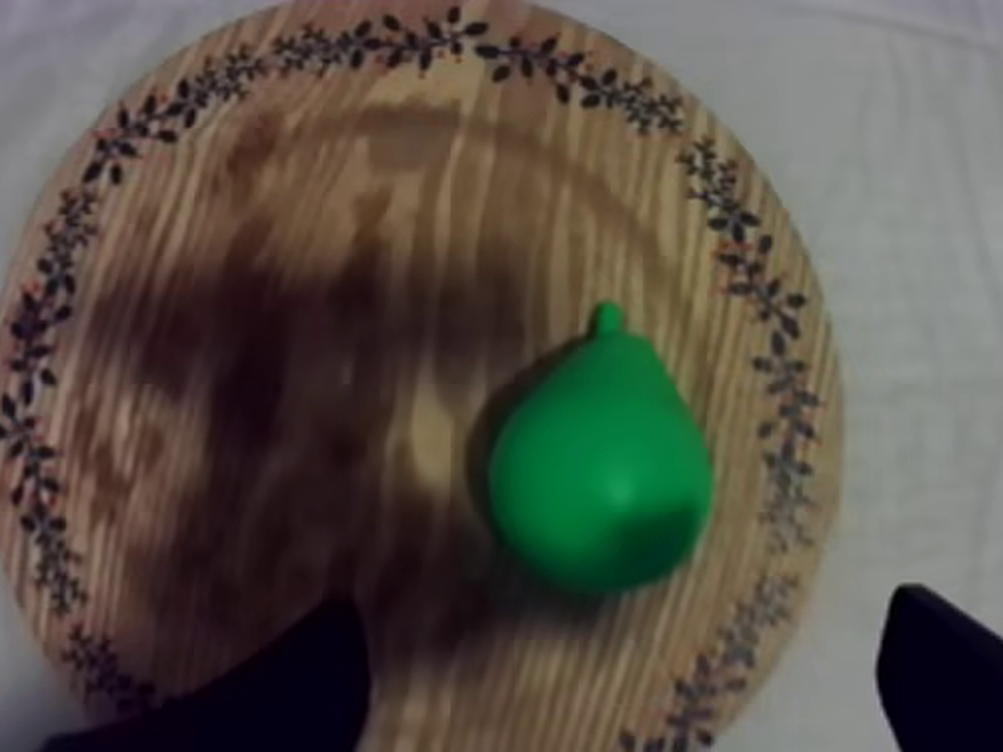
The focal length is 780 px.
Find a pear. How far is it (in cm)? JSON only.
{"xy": [599, 461], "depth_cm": 21.6}
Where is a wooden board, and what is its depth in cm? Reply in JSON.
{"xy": [347, 219], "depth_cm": 25.6}
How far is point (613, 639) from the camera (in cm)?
26.2
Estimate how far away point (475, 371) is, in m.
0.263
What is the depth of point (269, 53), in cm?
24.5
